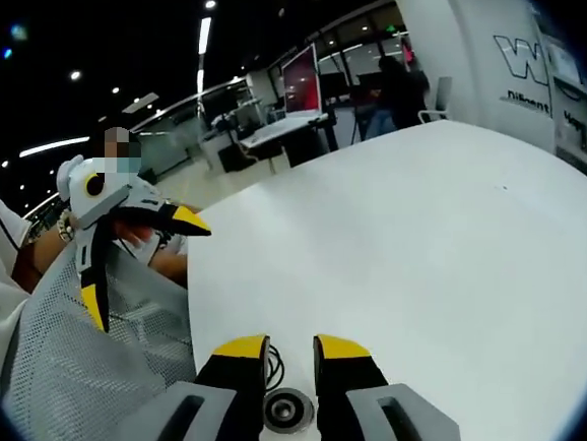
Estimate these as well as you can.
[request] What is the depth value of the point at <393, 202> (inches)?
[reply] 13.3
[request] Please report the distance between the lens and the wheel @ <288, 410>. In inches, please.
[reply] 4.6
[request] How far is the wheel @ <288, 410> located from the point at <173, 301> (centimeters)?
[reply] 23.1
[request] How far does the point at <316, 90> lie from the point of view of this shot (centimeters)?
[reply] 54.4
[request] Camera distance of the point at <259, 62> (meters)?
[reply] 3.759
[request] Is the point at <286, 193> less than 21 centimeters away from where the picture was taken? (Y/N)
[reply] N
